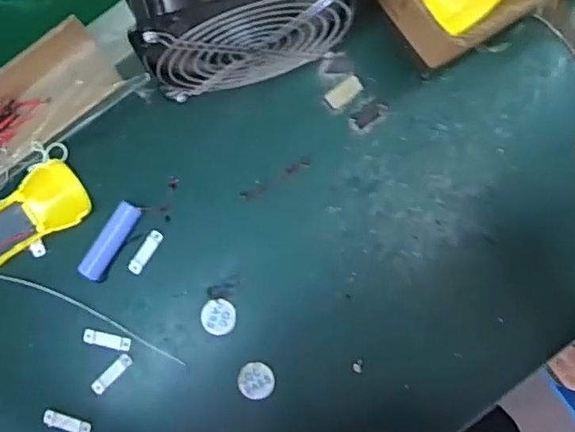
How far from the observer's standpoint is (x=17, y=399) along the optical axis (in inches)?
18.48

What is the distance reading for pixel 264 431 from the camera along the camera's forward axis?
46.8 cm

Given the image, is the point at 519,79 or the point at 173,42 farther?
the point at 519,79

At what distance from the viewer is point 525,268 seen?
485 mm

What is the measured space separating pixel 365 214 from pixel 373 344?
102 mm

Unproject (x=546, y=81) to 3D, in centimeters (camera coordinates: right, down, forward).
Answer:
(21.1, -11.0, 50.4)

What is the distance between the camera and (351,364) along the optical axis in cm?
47.5

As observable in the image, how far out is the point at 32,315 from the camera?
0.473 meters

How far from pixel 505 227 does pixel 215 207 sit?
0.232 m

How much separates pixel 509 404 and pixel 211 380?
2.997ft

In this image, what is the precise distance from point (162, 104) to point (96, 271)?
14.7 centimetres

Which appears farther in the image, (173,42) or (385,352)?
(385,352)

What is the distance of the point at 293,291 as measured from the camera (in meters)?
0.478

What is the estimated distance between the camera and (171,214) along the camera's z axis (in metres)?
0.482

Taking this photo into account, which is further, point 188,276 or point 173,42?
point 188,276

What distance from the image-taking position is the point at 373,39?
0.482m

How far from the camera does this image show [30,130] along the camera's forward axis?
478mm

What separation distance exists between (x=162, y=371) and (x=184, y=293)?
6.4 cm

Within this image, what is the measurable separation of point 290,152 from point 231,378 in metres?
0.188

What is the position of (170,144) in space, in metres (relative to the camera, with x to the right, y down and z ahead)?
(-0.096, -0.059, 0.482)

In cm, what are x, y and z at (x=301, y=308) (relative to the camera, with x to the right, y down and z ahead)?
(1.1, 7.4, 47.8)
